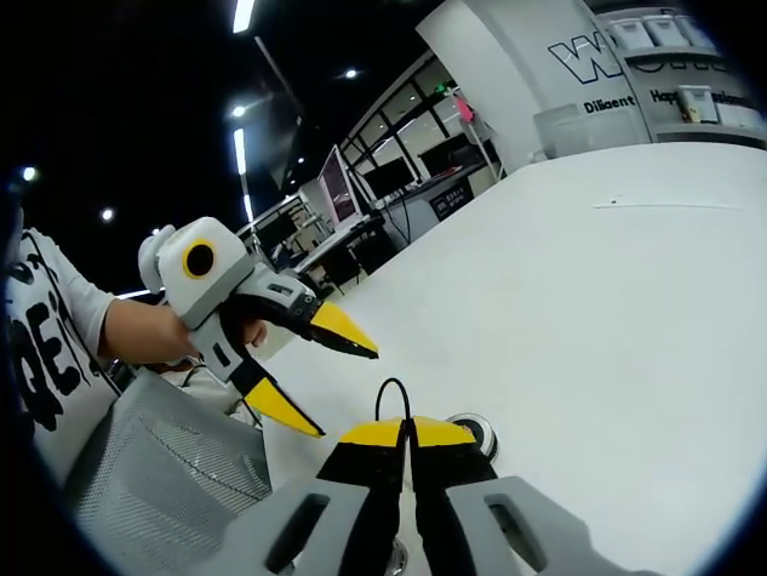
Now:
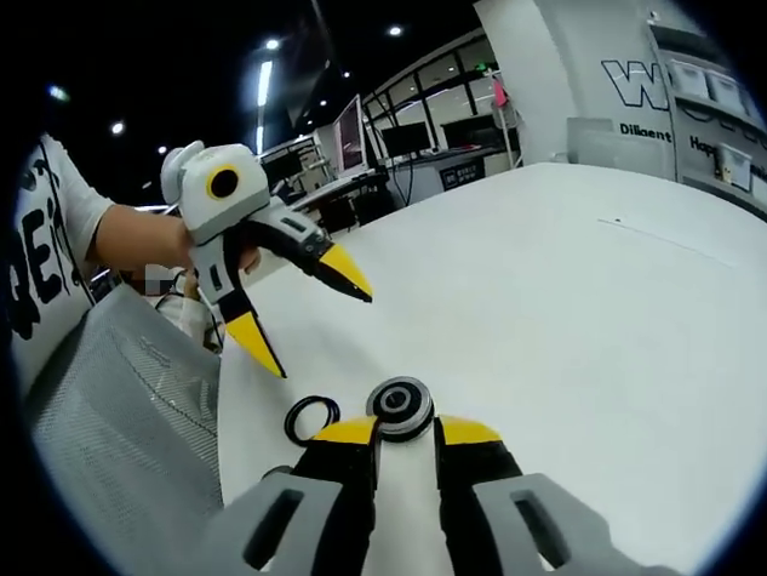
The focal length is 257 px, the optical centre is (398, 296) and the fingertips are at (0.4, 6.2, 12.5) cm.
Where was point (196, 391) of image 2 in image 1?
[240, 463]
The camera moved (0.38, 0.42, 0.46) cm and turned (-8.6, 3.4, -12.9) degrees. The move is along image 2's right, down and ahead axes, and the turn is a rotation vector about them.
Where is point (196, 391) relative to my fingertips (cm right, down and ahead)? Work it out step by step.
Same point in image 1: (240, 463)
Lens distortion: too large to triangulate
Estimated depth ≈ 22.1 cm
Right of the camera ≈ -24.1 cm
Down from the camera ≈ 11.3 cm
Offset = (right, down, depth) - fingertips = (-24.1, 11.3, 22.1) - (0.4, 6.2, 12.5) = (-24.5, 5.1, 9.6) cm
If I closed now, would that point be between the fingertips? no
